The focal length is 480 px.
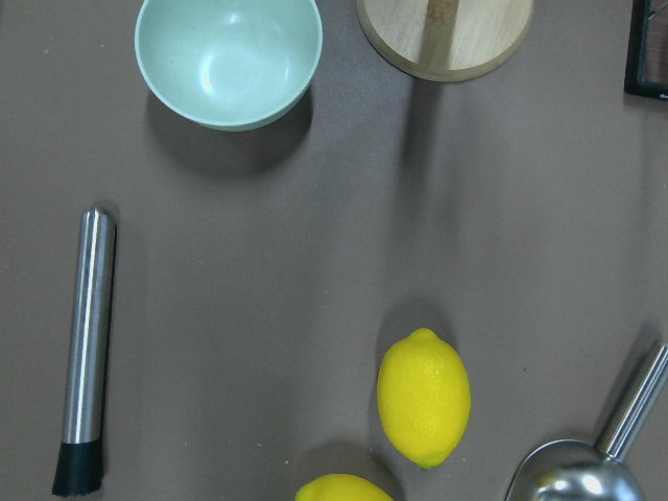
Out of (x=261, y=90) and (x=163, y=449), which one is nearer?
(x=163, y=449)

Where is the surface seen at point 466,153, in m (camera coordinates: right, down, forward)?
(0.107, -0.078, 0.394)

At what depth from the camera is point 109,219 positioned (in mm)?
368

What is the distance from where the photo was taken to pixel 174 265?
380mm

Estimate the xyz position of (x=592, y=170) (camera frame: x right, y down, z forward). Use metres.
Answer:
(0.210, -0.064, 0.394)

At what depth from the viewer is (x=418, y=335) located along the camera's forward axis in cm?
33.5

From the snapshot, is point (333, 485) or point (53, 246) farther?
point (53, 246)

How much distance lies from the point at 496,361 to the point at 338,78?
0.855 ft

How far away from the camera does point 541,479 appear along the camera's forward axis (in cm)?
34.8

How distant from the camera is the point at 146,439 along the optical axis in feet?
1.19

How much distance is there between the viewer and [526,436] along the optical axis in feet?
1.21

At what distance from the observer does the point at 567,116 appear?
0.40 m

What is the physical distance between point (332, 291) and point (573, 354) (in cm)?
19.4

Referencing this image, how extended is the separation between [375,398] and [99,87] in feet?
1.10

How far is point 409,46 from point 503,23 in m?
0.08

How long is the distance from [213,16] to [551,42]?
282 millimetres

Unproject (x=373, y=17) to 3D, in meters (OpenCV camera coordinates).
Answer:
(0.031, -0.190, 0.395)

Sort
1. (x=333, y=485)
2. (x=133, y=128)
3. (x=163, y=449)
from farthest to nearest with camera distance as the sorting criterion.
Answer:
1. (x=133, y=128)
2. (x=163, y=449)
3. (x=333, y=485)

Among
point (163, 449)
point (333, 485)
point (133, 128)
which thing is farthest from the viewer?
point (133, 128)

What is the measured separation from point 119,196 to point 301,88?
0.560 feet

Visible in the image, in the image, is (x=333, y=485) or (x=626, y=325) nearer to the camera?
(x=333, y=485)

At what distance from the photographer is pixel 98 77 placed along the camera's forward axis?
1.306 feet

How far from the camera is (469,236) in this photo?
386mm
